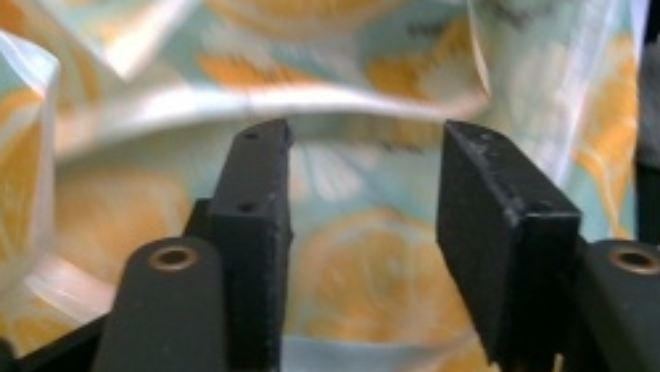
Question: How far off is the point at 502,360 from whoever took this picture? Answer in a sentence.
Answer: The depth of the point at 502,360 is 0.084 m.

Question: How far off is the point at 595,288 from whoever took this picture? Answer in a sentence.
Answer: The depth of the point at 595,288 is 0.070 m.

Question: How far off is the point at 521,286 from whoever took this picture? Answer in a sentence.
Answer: The depth of the point at 521,286 is 0.080 m.

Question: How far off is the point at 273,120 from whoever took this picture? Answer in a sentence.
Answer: The depth of the point at 273,120 is 0.119 m.

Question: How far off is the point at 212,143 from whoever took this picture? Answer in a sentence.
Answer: The depth of the point at 212,143 is 0.120 m.

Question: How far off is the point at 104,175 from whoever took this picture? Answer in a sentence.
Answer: The depth of the point at 104,175 is 0.120 m.

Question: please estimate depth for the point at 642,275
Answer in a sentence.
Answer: In camera coordinates, the point at 642,275 has a depth of 0.071 m.

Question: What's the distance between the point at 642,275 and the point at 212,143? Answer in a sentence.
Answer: The segment joining the point at 642,275 and the point at 212,143 has a length of 0.082 m.

